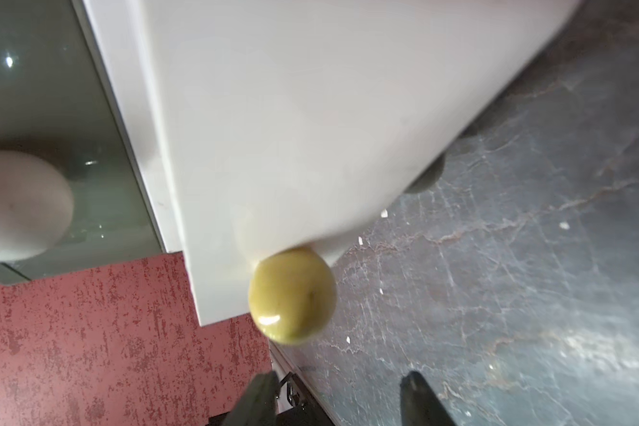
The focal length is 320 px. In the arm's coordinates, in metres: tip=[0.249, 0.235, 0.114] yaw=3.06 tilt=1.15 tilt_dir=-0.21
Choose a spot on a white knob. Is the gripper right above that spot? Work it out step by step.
White knob: pixel (0, 206)
Going straight down, the gripper lands at: (560, 303)
Error right in the image ≈ -0.040 m
Error up in the image ≈ 0.052 m
Image right, in the arm's axes = (cos(yaw), sin(yaw)) = (cos(3.06), sin(3.06)) = (-0.997, 0.082)
Image up, in the arm's axes = (-sin(yaw), cos(yaw)) = (-0.082, -0.997)
Move = error right × image right + error up × image up = -0.040 × (-0.997, 0.082) + 0.052 × (-0.082, -0.997) = (0.036, -0.055) m
Goal = tip + move = (0.249, 0.235) + (0.036, -0.055) = (0.285, 0.180) m
Length of the move = √(0.036² + (-0.055)²) = 0.066 m
Lined up (within 0.02 m)? 0.066 ≥ 0.02, so no
